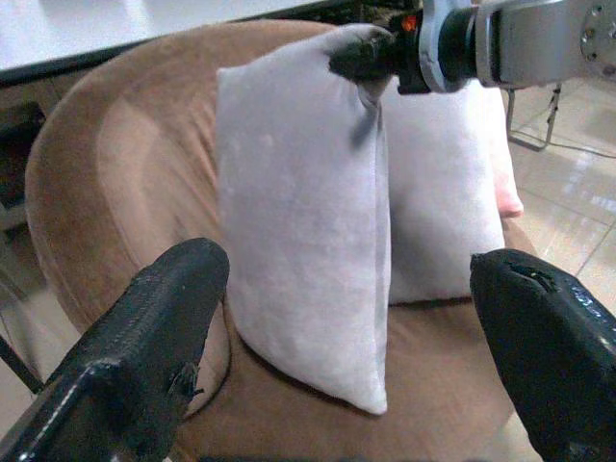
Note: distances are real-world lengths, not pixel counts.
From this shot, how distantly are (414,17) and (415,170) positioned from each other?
27.7 centimetres

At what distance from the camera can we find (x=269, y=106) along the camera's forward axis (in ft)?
1.364

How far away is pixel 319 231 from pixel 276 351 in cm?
17.3

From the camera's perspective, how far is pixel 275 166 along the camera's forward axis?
1.366 ft

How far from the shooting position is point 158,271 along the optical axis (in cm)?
7.7

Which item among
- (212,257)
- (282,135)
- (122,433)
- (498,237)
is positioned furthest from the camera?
(498,237)

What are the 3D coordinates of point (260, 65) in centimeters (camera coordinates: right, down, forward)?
(-5.7, -18.4, 43.8)

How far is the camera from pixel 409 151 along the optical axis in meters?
0.544

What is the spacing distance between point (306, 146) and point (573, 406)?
1.158 ft

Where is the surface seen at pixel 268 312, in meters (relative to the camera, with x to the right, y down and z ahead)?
(-0.052, 0.098, 0.469)

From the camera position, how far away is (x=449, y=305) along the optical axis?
62.0cm

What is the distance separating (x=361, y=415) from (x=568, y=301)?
0.499 meters

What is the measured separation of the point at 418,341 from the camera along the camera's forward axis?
574 mm

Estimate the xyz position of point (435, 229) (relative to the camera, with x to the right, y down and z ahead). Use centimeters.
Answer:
(17.4, 0.0, 54.9)

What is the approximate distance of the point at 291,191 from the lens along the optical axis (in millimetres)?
412

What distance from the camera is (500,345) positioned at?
8.8cm

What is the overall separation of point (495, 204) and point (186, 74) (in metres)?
0.513

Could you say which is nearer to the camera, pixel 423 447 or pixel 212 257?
pixel 212 257

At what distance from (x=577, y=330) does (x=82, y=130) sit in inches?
22.39

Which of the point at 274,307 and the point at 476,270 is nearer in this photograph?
the point at 476,270

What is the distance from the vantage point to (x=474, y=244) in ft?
1.824

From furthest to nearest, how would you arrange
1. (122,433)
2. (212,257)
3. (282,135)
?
(282,135), (212,257), (122,433)

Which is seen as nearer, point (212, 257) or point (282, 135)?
point (212, 257)
